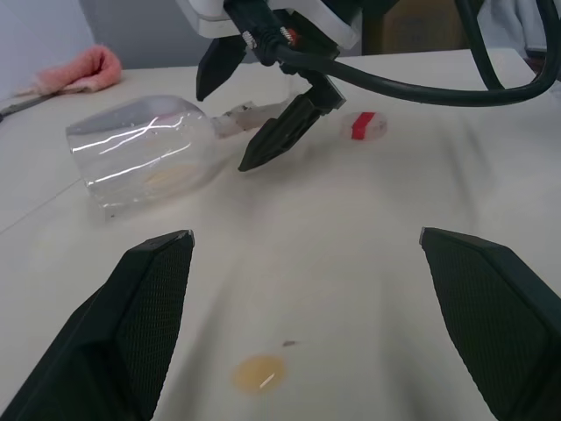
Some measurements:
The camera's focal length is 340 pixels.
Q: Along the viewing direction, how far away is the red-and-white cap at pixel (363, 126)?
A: 0.298 m
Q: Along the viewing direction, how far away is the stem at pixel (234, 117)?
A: 0.300 m
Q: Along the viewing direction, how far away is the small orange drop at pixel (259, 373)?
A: 0.140 m
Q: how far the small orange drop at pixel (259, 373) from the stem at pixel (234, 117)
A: 0.221 m
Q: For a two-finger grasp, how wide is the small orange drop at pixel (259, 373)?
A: 0.015 m
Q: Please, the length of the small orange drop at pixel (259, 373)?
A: 0.021 m
